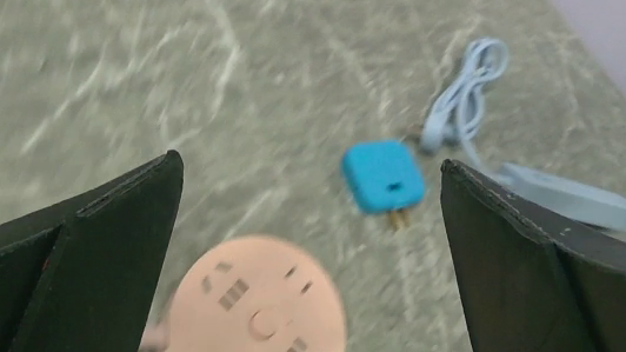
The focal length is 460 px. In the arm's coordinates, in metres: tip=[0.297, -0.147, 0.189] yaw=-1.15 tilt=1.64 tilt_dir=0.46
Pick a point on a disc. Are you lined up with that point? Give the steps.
Disc: pixel (254, 320)
Going straight down, the gripper lands at: (206, 310)
Error right in the image ≈ 0.026 m
Error up in the image ≈ 0.000 m
Image right, in the arm's axes = (cos(yaw), sin(yaw)) = (cos(-1.15), sin(-1.15)) = (0.408, -0.913)
Image up, in the arm's axes = (-sin(yaw), cos(yaw)) = (0.913, 0.408)
Move = error right * image right + error up * image up = 0.026 * (0.408, -0.913) + 0.000 * (0.913, 0.408) = (0.011, -0.024) m
New position = tip + move = (0.297, -0.147) + (0.011, -0.024) = (0.308, -0.171) m
Distance to move = sqrt(0.011^2 + (-0.024)^2) = 0.026 m
Lined up (within 0.02 m)? 0.026 >= 0.02, so no
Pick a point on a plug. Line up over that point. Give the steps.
Plug: pixel (581, 203)
Going straight down, the gripper lands at: (206, 310)
Error right in the image ≈ 0.324 m
Error up in the image ≈ 0.151 m
Image right, in the arm's axes = (cos(yaw), sin(yaw)) = (cos(-1.15), sin(-1.15)) = (0.408, -0.913)
Image up, in the arm's axes = (-sin(yaw), cos(yaw)) = (0.913, 0.408)
Move = error right * image right + error up * image up = 0.324 * (0.408, -0.913) + 0.151 * (0.913, 0.408) = (0.270, -0.234) m
New position = tip + move = (0.297, -0.147) + (0.270, -0.234) = (0.567, -0.381) m
Distance to move = sqrt(0.270^2 + (-0.234)^2) = 0.357 m
Lined up before the move (within 0.02 m)? 0.357 >= 0.02, so no
